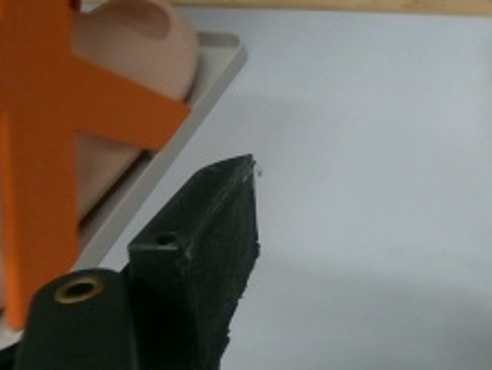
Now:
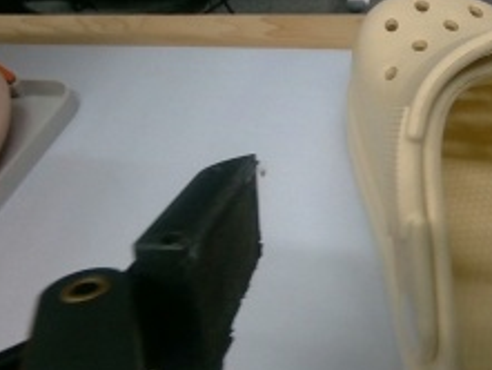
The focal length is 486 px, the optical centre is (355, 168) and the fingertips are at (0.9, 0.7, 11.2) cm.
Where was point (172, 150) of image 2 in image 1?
[341, 93]
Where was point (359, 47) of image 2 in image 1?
out of view
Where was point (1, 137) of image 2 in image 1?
[193, 74]
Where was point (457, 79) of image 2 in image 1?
out of view
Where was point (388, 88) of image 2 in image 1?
out of view
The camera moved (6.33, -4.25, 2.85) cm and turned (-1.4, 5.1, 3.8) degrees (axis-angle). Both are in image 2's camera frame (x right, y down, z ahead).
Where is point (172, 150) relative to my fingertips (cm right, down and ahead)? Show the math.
Same point in image 1: (341, 93)
Lens distortion: small
Corrected for the turn = (341, 93) rotated by (1.4, -5.1, -3.8) degrees = (292, 83)
Shift in x = 292 - 172 = 120 px
Pixels from centre = 292 - 355 = -63 px
Depth = (focal length * move right - pixels from centre * move ahead) / shift = (486 * 6.33 - (-63) * 2.85) / 120 = (3076.38 - (-179.55)) / 120 = 3255.93 / 120 = 27.1 cm
Right of the camera = (x - centre x) * depth / focal length = (172 - 355) * 27.1 / 486 = -10.2 cm
Down from the camera = (y - centre y) * depth / focal length = (150 - 168) * 27.1 / 486 = -1.0 cm
Offset = (right, down, depth) - fingertips = (-10.2, -1.0, 27.1) - (0.9, 0.7, 11.2) = (-11.1, -1.7, 15.9) cm
Would the fingertips close on that exact spot? no
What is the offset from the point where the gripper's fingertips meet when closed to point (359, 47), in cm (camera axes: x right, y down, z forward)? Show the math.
Same point in image 1: out of view, so can't triangulate
Depth: about 21.6 cm
Right of the camera = (x - centre x) * depth / focal length = (359 - 355) * 21.6 / 486 = 0.2 cm
Down from the camera = (y - centre y) * depth / focal length = (47 - 168) * 21.6 / 486 = -5.4 cm
Offset = (right, down, depth) - fingertips = (0.2, -5.4, 21.6) - (0.9, 0.7, 11.2) = (-0.7, -6.1, 10.4) cm
Would the fingertips close on that exact spot? no
